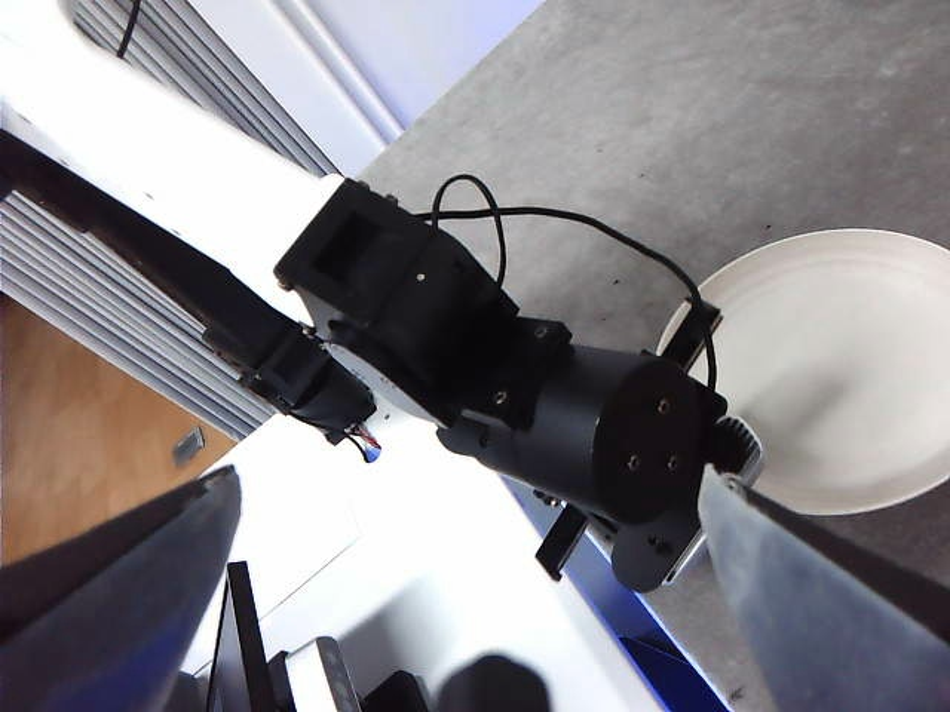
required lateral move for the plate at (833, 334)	Right
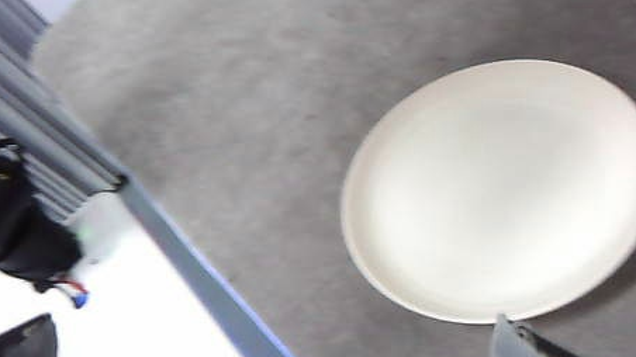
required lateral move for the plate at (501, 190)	Right
